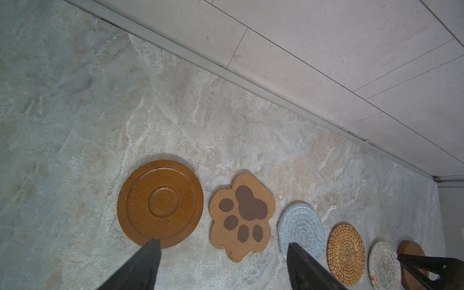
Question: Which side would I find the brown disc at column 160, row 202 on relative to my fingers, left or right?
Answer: Left

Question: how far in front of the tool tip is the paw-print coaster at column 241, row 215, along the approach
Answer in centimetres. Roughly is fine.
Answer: 13 centimetres

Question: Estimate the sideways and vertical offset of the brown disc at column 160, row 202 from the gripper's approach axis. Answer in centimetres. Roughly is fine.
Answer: 9 centimetres left, 7 centimetres down

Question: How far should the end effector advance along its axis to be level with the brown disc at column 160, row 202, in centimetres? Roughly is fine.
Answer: 11 centimetres

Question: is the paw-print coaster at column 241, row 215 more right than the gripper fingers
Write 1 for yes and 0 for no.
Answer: 1

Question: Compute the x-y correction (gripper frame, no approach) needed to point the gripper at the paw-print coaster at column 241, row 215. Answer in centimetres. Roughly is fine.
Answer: 2 centimetres right, 12 centimetres down

